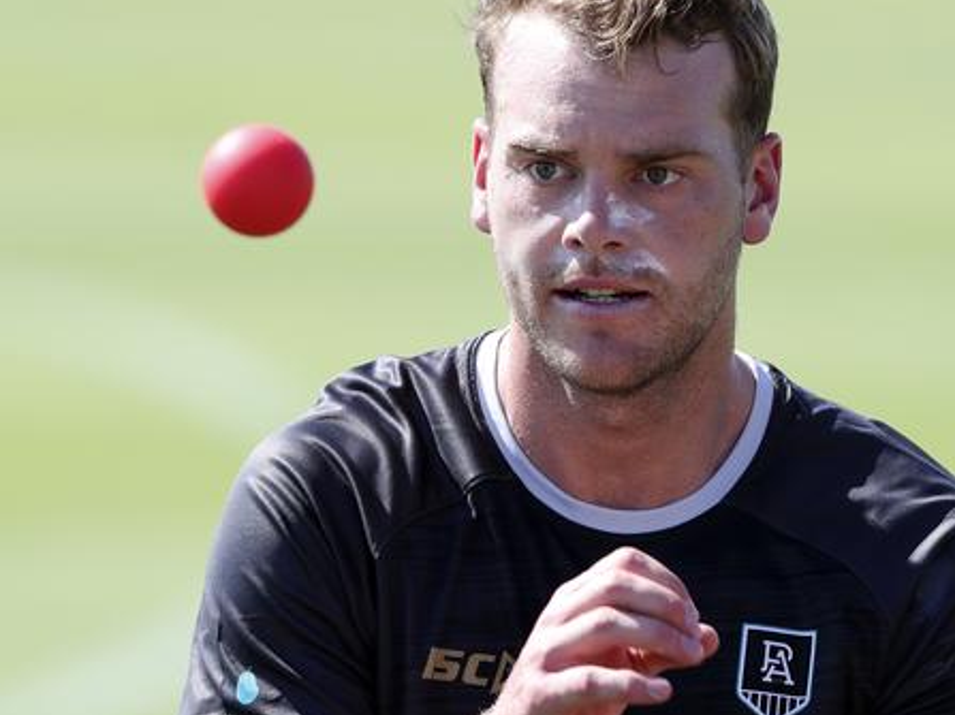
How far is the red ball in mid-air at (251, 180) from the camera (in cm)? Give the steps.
Endpoints: (201, 180), (315, 180)
Real span ≈ 21.3 cm
Span in the image = 315 − 201 = 114 px
Focal length ≈ 6410 px
Distance from the camera = focal length × real span / span in the image = 6410 × 21.3 / 114 = 1197.7 cm
